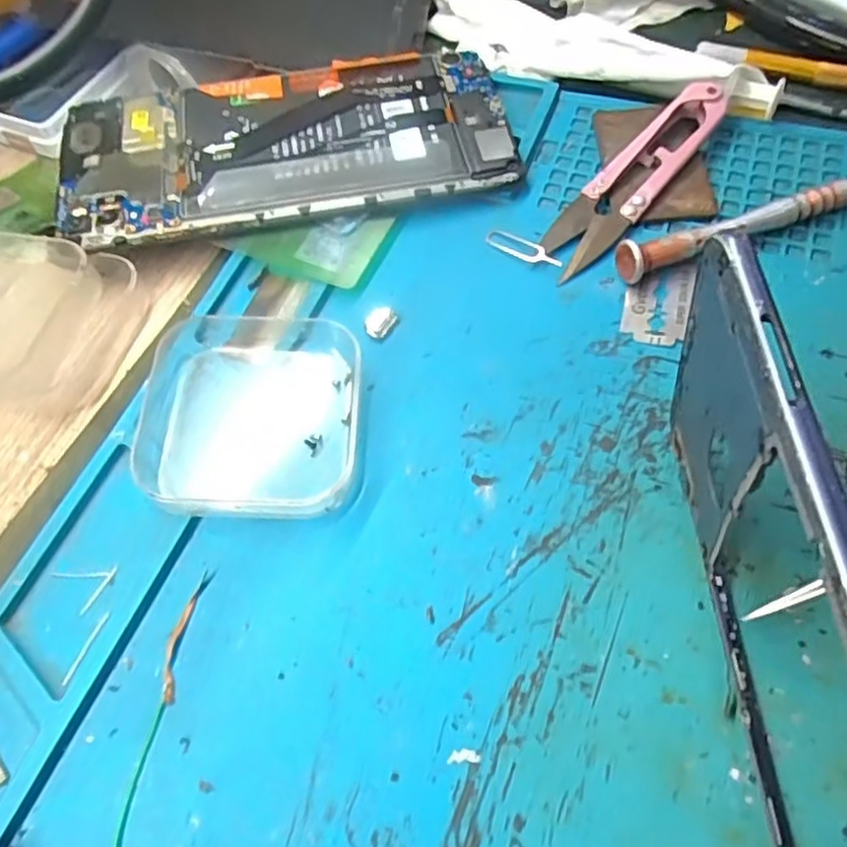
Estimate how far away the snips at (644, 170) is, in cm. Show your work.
Edge pixels: (548, 256), (724, 87)
True size parallel to the image plane ≈ 8.8 cm
Size in the image = √((724 - 548)² + (256 - 87)²) = 244 px
Focal length ≈ 660 px
Depth = focal length · true size / size in the image = 660 · 8.8 / 244 = 23.8 cm
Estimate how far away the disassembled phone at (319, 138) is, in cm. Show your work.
Edge pixels: (58, 182), (507, 117)
True size parallel to the image plane ≈ 17.6 cm
Size in the image = √((507 - 58)² + (182 - 117)²) = 454 px
Depth = focal length · true size / size in the image = 660 · 17.6 / 454 = 25.6 cm
